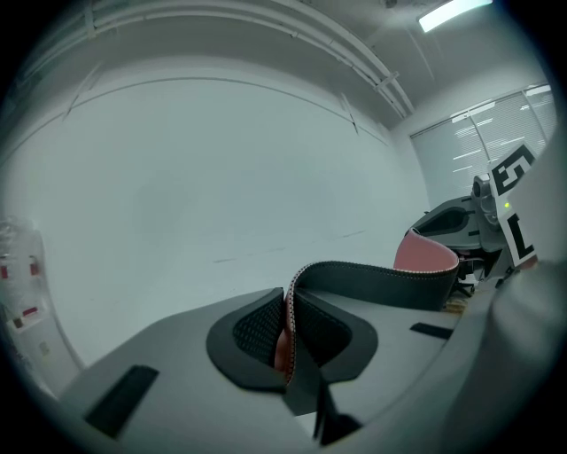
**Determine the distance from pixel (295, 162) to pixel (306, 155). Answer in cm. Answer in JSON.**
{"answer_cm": 10.5}

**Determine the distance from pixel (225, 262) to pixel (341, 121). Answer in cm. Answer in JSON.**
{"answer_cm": 140.5}

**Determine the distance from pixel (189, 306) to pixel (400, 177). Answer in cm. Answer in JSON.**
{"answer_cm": 241.5}

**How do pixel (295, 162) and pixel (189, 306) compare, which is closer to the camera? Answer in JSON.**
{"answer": "pixel (189, 306)"}

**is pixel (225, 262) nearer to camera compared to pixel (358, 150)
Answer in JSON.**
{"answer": true}

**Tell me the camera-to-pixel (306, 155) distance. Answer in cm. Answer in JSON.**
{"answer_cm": 73.7}

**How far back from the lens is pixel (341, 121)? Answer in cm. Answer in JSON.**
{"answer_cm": 98.0}

